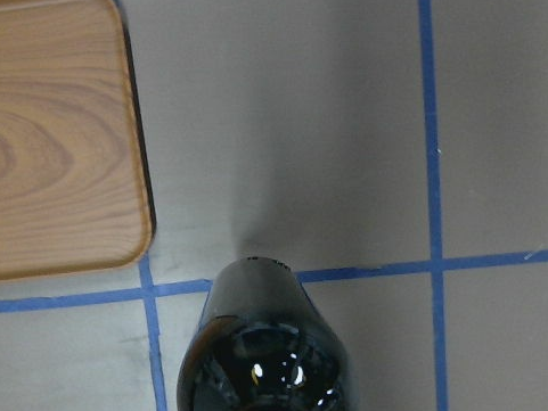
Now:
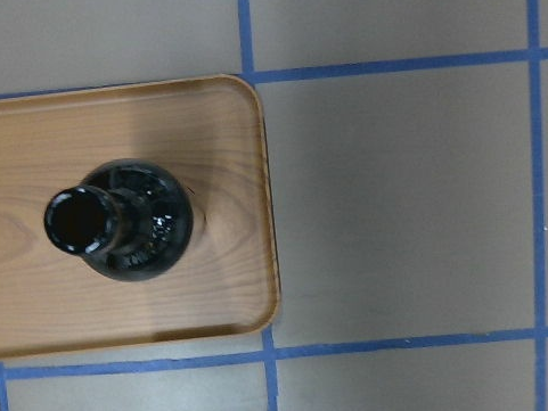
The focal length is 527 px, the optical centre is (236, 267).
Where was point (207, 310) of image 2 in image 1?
[79, 244]
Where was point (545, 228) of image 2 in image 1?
[438, 150]
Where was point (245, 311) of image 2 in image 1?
[118, 244]
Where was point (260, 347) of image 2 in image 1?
[138, 284]
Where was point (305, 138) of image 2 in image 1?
[177, 54]
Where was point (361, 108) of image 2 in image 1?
[236, 20]
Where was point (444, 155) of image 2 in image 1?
[329, 71]
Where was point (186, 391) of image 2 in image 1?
[62, 331]
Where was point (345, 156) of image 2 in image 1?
[221, 74]
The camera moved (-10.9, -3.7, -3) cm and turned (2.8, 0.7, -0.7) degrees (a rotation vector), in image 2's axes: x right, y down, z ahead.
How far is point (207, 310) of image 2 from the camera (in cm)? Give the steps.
In image 1: (79, 244)
Lens distortion: small
With the camera's turn undone = (79, 244) rotated by (-2.8, -0.7, 0.7) degrees = (72, 268)
Disparity in x = 72 - 207 = -135 px
Pixels from centre = 72 - 236 = -164 px
Depth = (focal length * move right - pixels from centre * move ahead) / disparity = (527 * (-10.9) - (-164) * (-3)) / (-135) = (-5744.3 - 492) / (-135) = -6236.3 / (-135) = 46.2 cm
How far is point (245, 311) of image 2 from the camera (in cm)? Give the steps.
In image 1: (118, 244)
Lens distortion: small
With the camera's turn undone = (118, 244) rotated by (-2.8, -0.7, 0.7) degrees = (111, 268)
Disparity in x = 111 - 245 = -134 px
Pixels from centre = 111 - 236 = -125 px
Depth = (focal length * move right - pixels from centre * move ahead) / disparity = (527 * (-10.9) - (-125) * (-3)) / (-134) = (-5744.3 - 375) / (-134) = -6119.3 / (-134) = 45.7 cm
